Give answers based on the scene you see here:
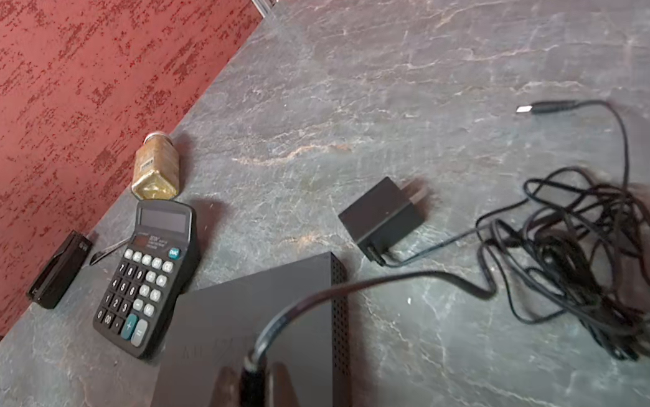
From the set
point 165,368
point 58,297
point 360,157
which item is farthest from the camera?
point 58,297

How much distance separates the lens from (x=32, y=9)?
1.738ft

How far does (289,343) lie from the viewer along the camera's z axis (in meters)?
0.299

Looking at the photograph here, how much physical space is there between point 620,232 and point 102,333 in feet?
1.456

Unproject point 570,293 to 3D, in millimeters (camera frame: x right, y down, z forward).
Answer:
(125, 42, 258)

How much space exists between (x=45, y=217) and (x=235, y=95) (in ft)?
1.192

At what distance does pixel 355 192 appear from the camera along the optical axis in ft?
1.257

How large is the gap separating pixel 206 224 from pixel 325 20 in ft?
1.079

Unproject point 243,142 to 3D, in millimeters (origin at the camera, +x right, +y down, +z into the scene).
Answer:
(-107, -74, 526)

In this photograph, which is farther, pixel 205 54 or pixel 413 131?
pixel 205 54

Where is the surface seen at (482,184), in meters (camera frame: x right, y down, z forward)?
(0.108, -0.015, 0.328)

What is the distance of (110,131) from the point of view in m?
0.654

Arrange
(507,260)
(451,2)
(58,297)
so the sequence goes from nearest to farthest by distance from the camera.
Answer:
1. (507,260)
2. (451,2)
3. (58,297)

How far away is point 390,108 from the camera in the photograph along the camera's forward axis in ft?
1.383

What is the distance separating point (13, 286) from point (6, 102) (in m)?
0.276

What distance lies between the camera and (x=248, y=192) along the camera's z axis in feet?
1.514

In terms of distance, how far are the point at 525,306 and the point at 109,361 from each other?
38.0cm

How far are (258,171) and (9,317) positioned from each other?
0.500 m

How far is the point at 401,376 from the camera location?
28.2cm

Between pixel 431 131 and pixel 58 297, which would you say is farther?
pixel 58 297

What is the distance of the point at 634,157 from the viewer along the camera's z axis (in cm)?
29.0

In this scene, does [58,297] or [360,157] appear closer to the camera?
[360,157]

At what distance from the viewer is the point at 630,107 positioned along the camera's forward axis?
12.10 inches
